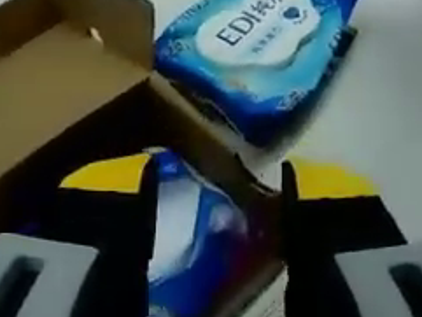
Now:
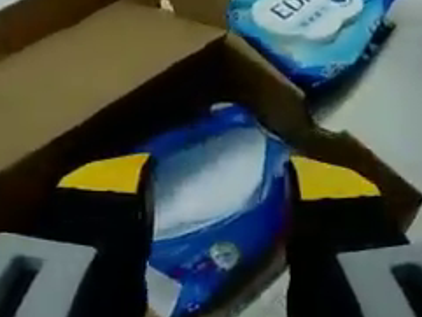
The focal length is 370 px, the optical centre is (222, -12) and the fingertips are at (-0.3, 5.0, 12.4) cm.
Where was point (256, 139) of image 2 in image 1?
[189, 191]
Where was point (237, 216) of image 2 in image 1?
[162, 280]
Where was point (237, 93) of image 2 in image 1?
[168, 138]
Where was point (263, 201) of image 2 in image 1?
[193, 263]
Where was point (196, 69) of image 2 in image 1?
[123, 112]
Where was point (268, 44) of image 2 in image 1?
[214, 78]
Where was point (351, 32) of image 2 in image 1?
[308, 52]
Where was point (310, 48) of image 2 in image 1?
[265, 76]
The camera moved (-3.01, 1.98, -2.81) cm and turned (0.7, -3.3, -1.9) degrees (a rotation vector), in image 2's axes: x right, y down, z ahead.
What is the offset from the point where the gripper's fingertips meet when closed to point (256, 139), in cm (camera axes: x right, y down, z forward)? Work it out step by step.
Same point in image 1: (189, 191)
Lens distortion: too large to triangulate
Depth by eye ≈ 20.4 cm
Right of the camera ≈ 2.0 cm
Down from the camera ≈ 8.8 cm
Offset = (right, down, depth) − fingertips = (2.0, 8.8, 20.4) − (-0.3, 5.0, 12.4) = (2.3, 3.8, 8.0) cm
Between the fingers? no
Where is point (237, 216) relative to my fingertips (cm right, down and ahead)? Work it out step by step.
Same point in image 1: (162, 280)
Lens distortion: too large to triangulate
Depth by eye ≈ 16.7 cm
Right of the camera ≈ 0.8 cm
Down from the camera ≈ 11.9 cm
Offset = (right, down, depth) − fingertips = (0.8, 11.9, 16.7) − (-0.3, 5.0, 12.4) = (1.1, 6.9, 4.3) cm
Between the fingers? no
